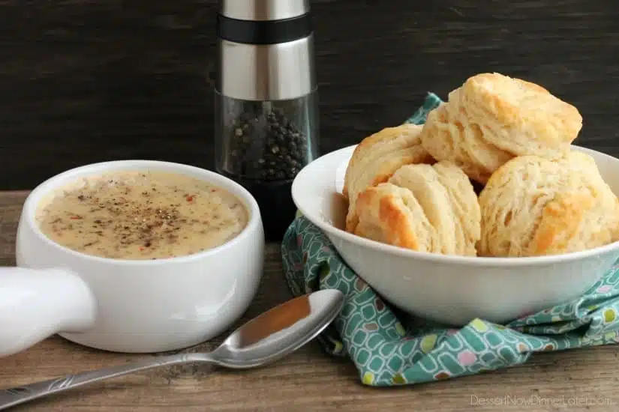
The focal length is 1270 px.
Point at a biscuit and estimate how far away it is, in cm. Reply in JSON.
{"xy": [499, 125], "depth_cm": 57.7}
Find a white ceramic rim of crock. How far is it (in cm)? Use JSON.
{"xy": [138, 166], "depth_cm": 65.1}
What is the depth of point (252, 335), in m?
0.580
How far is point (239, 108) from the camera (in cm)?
68.0
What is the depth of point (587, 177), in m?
0.583
